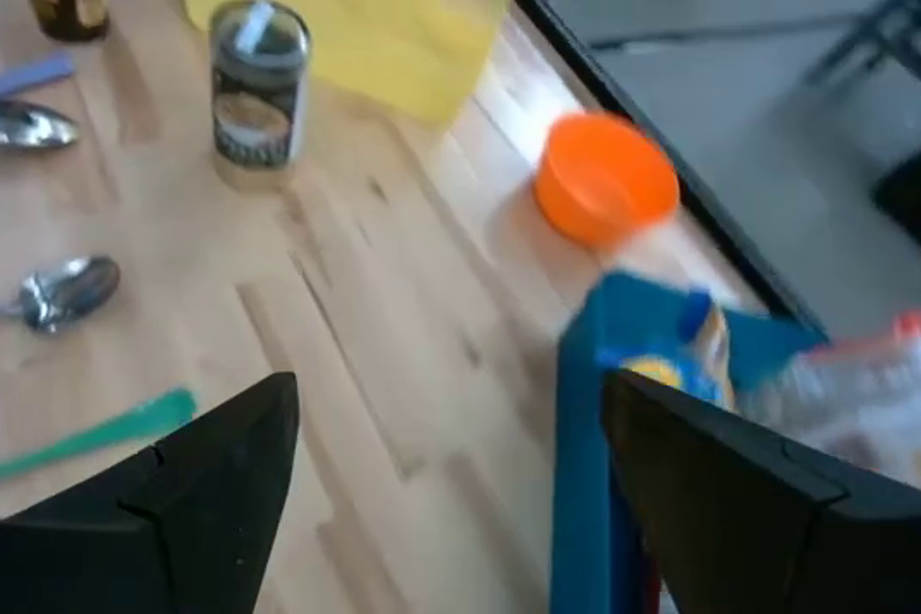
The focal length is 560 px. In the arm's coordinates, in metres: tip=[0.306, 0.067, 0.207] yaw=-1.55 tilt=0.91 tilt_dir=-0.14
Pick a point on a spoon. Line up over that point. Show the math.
Spoon: pixel (18, 122)
Where the gripper would land: (344, 552)
Error right in the image ≈ -0.228 m
Error up in the image ≈ 0.241 m
Image right, in the arm's axes = (cos(yaw), sin(yaw)) = (cos(-1.55), sin(-1.55)) = (0.021, -1.000)
Image up, in the arm's axes = (-sin(yaw), cos(yaw)) = (1.000, 0.021)
Move = error right × image right + error up × image up = -0.228 × (0.021, -1.000) + 0.241 × (1.000, 0.021) = (0.236, 0.233) m
Goal = tip + move = (0.306, 0.067) + (0.236, 0.233) = (0.542, 0.300) m
Length of the move = √(0.236² + 0.233²) = 0.332 m
Lined up already (within 0.02 m)? 0.332 ≥ 0.02, so no
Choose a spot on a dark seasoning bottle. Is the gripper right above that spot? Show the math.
Dark seasoning bottle: pixel (81, 28)
Where the gripper would land: (344, 552)
Error right in the image ≈ -0.218 m
Error up in the image ≈ 0.341 m
Image right, in the arm's axes = (cos(yaw), sin(yaw)) = (cos(-1.55), sin(-1.55)) = (0.021, -1.000)
Image up, in the arm's axes = (-sin(yaw), cos(yaw)) = (1.000, 0.021)
Move = error right × image right + error up × image up = -0.218 × (0.021, -1.000) + 0.341 × (1.000, 0.021) = (0.336, 0.225) m
Goal = tip + move = (0.306, 0.067) + (0.336, 0.225) = (0.642, 0.292) m
Length of the move = √(0.336² + 0.225²) = 0.404 m
Lined up (within 0.02 m)? 0.404 ≥ 0.02, so no
